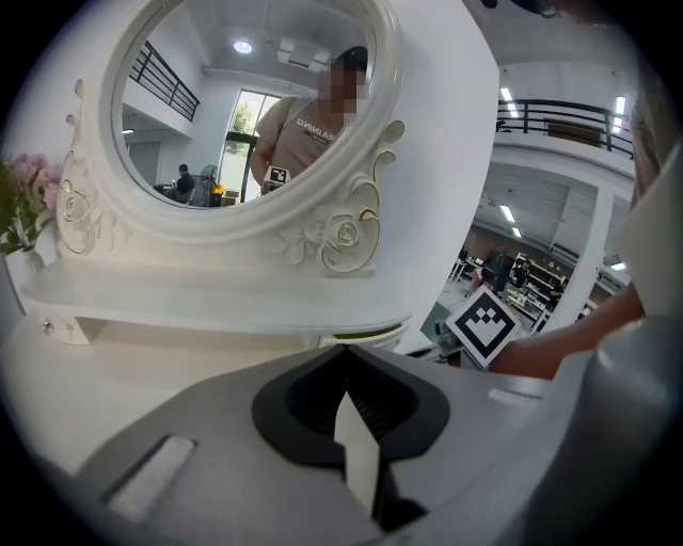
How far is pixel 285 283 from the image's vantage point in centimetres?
26.3

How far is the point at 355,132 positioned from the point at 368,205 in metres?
0.125

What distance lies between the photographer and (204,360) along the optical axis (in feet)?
0.555

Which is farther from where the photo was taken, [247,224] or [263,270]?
[263,270]

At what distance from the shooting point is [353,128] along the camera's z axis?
20.2 centimetres

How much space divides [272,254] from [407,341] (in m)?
0.331

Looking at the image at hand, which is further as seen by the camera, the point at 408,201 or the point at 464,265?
the point at 464,265

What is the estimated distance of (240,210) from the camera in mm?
195

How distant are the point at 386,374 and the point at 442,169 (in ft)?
1.721

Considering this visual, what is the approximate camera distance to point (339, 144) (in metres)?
0.208

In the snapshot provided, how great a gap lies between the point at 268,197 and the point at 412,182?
0.330 m

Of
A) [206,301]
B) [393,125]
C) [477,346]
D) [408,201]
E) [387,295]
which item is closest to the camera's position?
[477,346]

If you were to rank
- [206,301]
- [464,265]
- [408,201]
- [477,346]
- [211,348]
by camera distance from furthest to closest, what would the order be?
[464,265], [408,201], [211,348], [206,301], [477,346]

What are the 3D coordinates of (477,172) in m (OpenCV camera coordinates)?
(0.526, -0.386, 0.472)

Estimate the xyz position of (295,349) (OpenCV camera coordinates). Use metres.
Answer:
(-0.082, 0.132, 0.245)

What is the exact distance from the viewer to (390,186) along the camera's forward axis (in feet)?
1.082

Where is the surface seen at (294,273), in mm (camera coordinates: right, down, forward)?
(-92, 7, 286)

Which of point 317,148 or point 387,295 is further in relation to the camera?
point 387,295

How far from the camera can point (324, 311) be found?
0.747 ft

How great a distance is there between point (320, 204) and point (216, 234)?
16.4 cm

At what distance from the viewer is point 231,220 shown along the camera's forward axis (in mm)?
193

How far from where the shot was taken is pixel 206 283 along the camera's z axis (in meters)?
0.197

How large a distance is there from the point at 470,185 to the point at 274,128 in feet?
2.158
